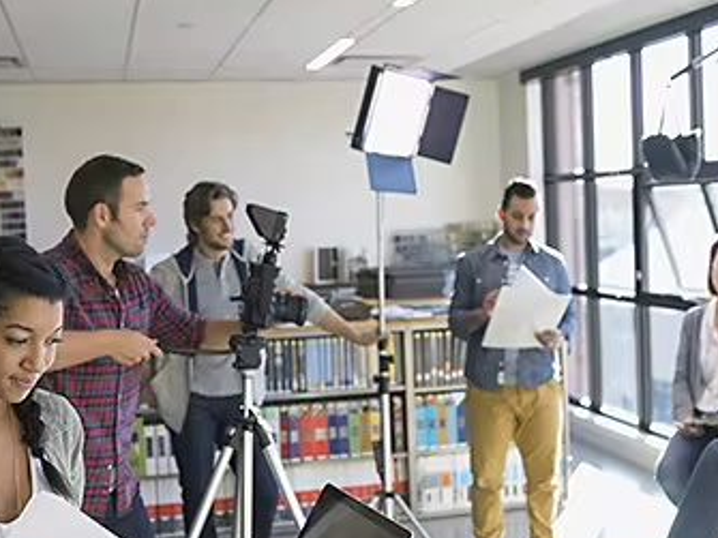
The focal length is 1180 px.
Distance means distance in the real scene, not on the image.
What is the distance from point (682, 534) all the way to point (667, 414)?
11.5ft

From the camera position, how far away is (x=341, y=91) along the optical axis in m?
8.69

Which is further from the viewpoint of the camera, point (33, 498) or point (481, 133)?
point (481, 133)

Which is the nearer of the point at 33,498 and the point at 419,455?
the point at 33,498

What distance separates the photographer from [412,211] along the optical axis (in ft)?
29.0

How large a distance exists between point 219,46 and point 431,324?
2216 mm

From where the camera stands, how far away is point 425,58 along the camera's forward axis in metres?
7.44

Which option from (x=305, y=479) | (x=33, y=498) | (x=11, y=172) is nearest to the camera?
(x=33, y=498)

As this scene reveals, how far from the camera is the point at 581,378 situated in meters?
7.79

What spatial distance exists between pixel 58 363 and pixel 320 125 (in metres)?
6.10

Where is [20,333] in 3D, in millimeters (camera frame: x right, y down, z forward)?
(-588, 114, 2132)

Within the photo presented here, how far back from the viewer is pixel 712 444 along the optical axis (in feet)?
10.7

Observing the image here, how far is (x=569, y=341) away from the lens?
15.2 feet

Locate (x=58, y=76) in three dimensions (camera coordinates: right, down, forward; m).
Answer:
(-1.96, -1.27, 8.06)

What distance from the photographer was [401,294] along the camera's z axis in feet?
22.0

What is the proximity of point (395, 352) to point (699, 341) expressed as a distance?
193cm

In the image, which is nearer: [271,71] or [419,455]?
[419,455]

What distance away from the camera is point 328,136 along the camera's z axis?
8.68 m

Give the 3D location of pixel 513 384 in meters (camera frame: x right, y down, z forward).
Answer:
(0.59, 0.44, 4.46)

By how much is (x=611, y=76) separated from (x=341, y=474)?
10.3ft

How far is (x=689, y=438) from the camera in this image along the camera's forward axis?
148 inches

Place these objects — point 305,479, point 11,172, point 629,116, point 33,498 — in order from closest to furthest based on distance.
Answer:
point 33,498 → point 305,479 → point 629,116 → point 11,172

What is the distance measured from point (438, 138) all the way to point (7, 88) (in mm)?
4812
